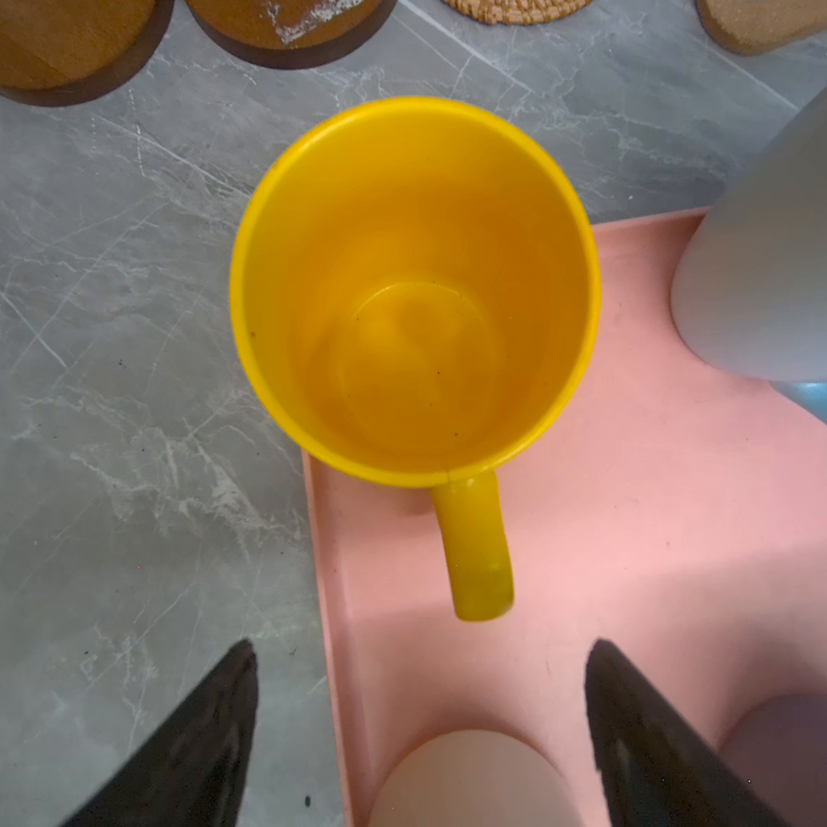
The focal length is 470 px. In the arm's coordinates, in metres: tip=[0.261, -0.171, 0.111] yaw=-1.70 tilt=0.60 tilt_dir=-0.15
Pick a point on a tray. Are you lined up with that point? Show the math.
Tray: pixel (709, 573)
Going straight down, the gripper lands at: (416, 571)
Gap right in the picture ≈ 0.119 m
Gap up in the picture ≈ -0.002 m
Picture right, in the arm's axes = (cos(yaw), sin(yaw)) = (cos(-1.70), sin(-1.70)) = (-0.129, -0.992)
Picture up, in the arm's axes = (-sin(yaw), cos(yaw)) = (0.992, -0.129)
Move = gap right × picture right + gap up × picture up = 0.119 × (-0.129, -0.992) + (-0.002) × (0.992, -0.129) = (-0.017, -0.118) m
Target = tip + move = (0.261, -0.171) + (-0.017, -0.118) = (0.244, -0.289) m
Length of the move = √((-0.017)² + (-0.118)²) = 0.119 m
Lined up (within 0.02 m)? 0.119 ≥ 0.02, so no
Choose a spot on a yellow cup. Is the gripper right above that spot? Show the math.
Yellow cup: pixel (414, 301)
Going straight down, the gripper lands at: (416, 571)
Gap right in the picture ≈ 0.000 m
Gap up in the picture ≈ 0.103 m
Picture right, in the arm's axes = (cos(yaw), sin(yaw)) = (cos(-1.70), sin(-1.70)) = (-0.129, -0.992)
Picture up, in the arm's axes = (-sin(yaw), cos(yaw)) = (0.992, -0.129)
Move = gap right × picture right + gap up × picture up = 0.000 × (-0.129, -0.992) + 0.103 × (0.992, -0.129) = (0.102, -0.013) m
Target = tip + move = (0.261, -0.171) + (0.102, -0.013) = (0.363, -0.184) m
Length of the move = √(0.102² + (-0.013)²) = 0.103 m
Lined up (within 0.02 m)? 0.103 ≥ 0.02, so no
